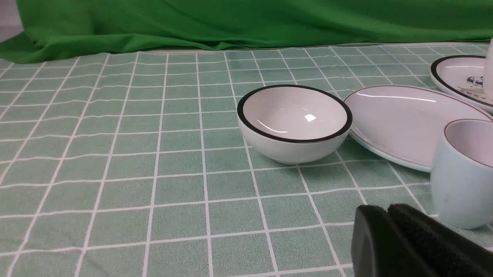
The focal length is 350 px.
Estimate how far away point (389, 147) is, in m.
0.372
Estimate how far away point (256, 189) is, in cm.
32.3
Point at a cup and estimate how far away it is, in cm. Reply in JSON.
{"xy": [462, 173], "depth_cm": 25.6}
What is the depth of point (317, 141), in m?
0.299
